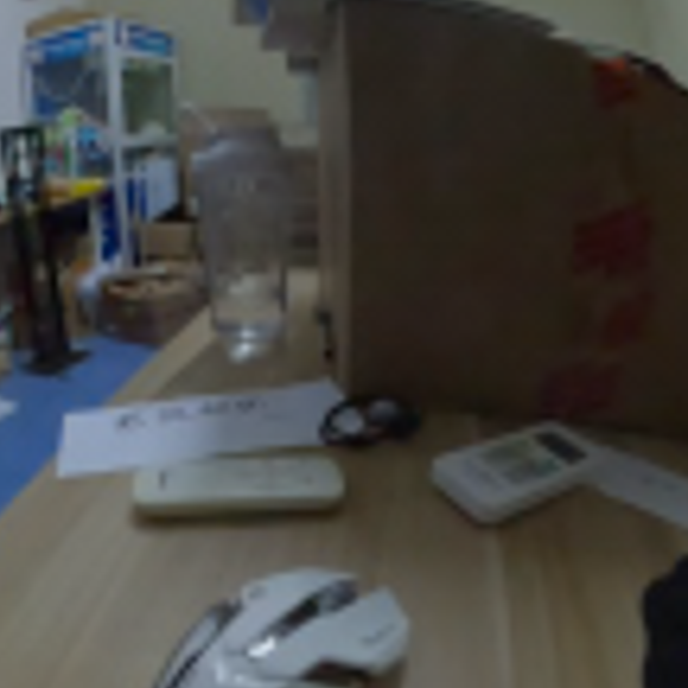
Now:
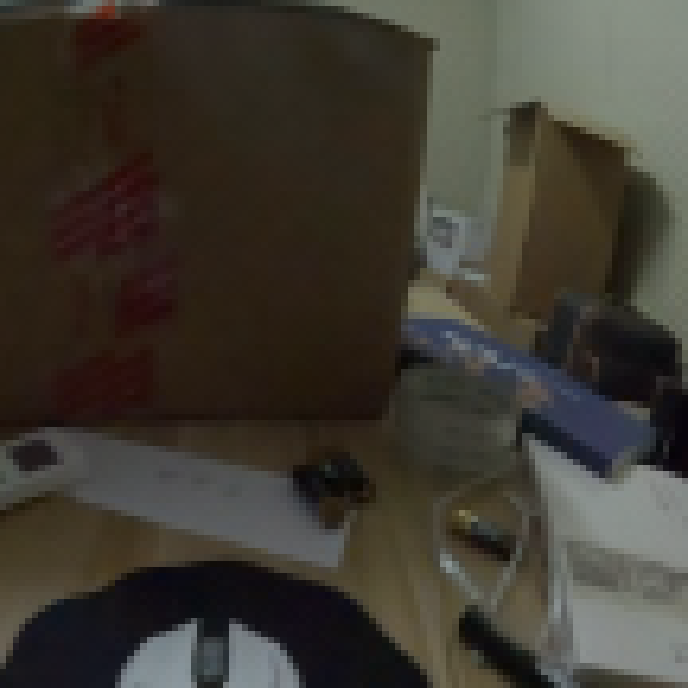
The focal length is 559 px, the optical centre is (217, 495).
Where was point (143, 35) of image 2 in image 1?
[638, 94]
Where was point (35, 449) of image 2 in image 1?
[552, 440]
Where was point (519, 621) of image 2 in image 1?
out of view
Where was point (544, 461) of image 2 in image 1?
out of view
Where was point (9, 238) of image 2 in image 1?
[537, 237]
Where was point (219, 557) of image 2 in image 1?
out of view
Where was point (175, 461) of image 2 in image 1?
[643, 467]
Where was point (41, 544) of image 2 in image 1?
[605, 531]
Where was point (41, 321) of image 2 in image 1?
[547, 321]
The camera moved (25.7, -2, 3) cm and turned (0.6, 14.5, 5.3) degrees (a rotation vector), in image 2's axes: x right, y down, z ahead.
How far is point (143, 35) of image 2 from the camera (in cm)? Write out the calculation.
Match in image 1: (638, 94)
Lens distortion: too large to triangulate
Depth by eye ≈ 25.2 cm
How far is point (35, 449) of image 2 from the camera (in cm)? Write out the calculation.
Match in image 1: (552, 440)
Lens distortion: too large to triangulate
Depth by eye ≈ 34.9 cm
